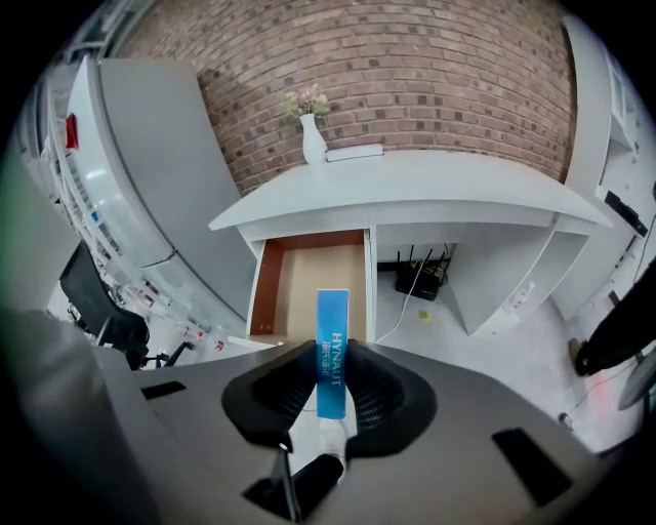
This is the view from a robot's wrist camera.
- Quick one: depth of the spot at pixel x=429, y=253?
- Maybe 945 millimeters.
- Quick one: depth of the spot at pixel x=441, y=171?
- Maybe 341 millimeters.
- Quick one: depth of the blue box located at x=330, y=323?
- Maybe 102 millimeters.
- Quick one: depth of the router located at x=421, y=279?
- Maybe 968 millimeters.
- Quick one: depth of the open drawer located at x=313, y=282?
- Maybe 476 millimeters.
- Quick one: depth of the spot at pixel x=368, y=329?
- Maybe 292 millimeters.
